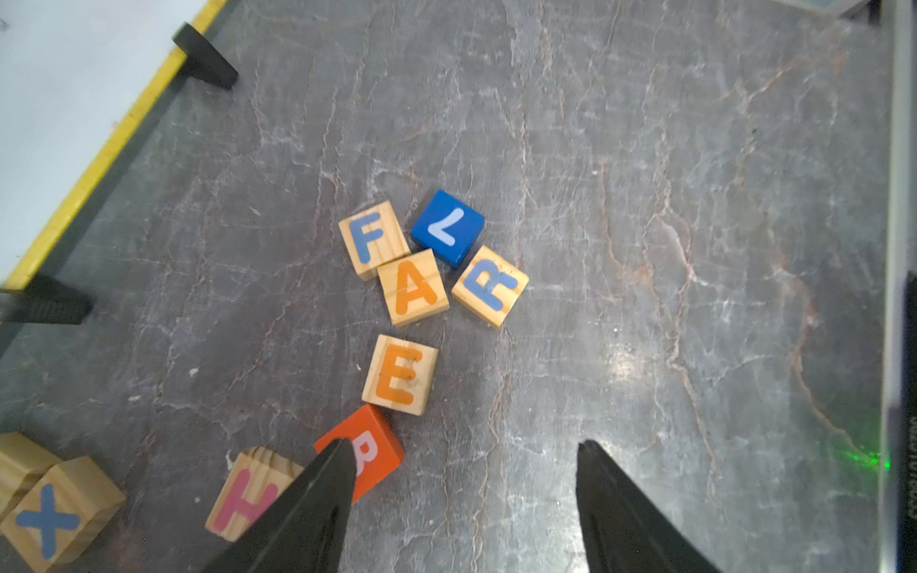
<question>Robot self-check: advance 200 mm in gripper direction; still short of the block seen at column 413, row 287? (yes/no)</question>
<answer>No</answer>
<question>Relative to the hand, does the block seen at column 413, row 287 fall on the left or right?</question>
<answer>Left</answer>
